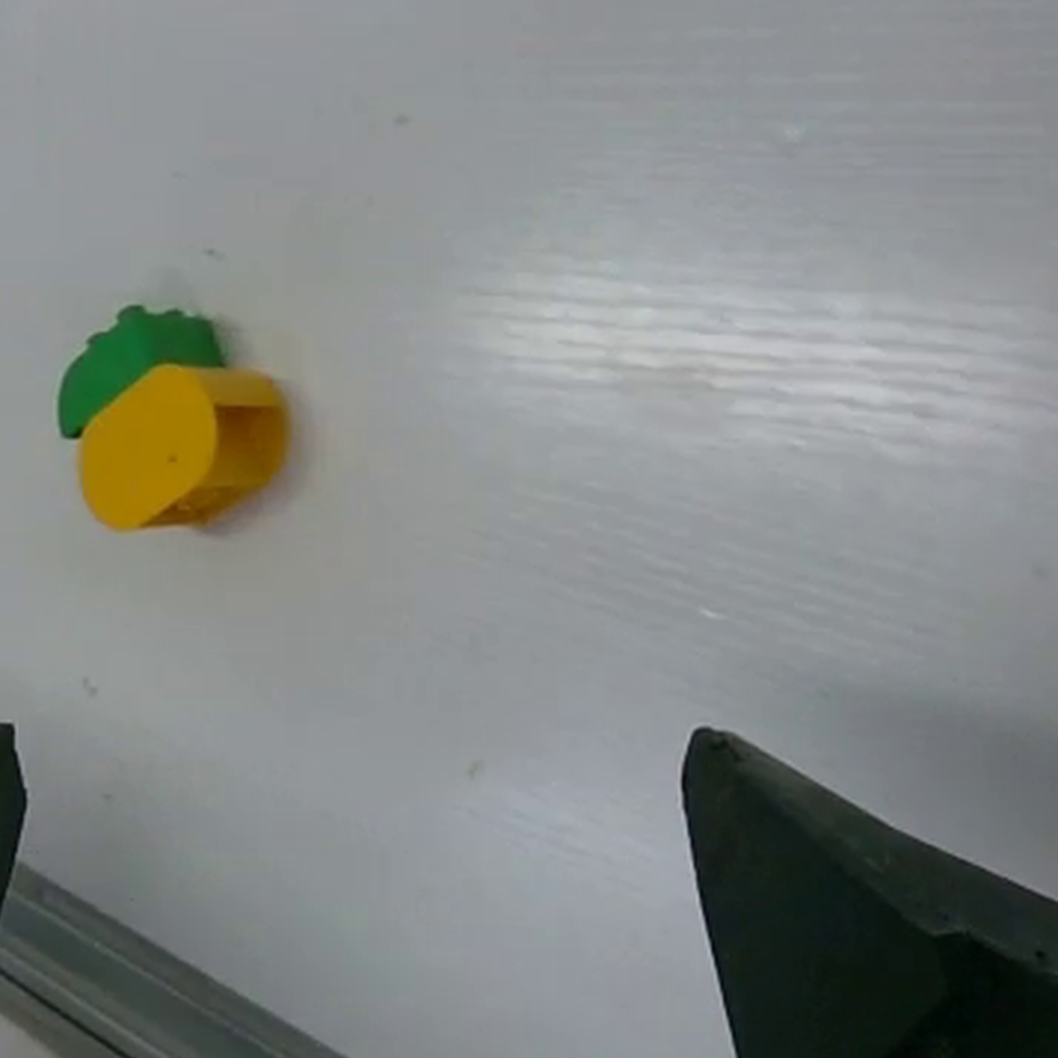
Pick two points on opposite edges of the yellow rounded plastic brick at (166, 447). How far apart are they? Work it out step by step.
True size ≈ 6.4 cm
Edges: (81, 447), (285, 447)
Apparent size = 285 − 81 = 204 px
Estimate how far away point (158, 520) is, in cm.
35.4
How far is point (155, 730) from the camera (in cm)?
40.1
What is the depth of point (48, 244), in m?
0.41
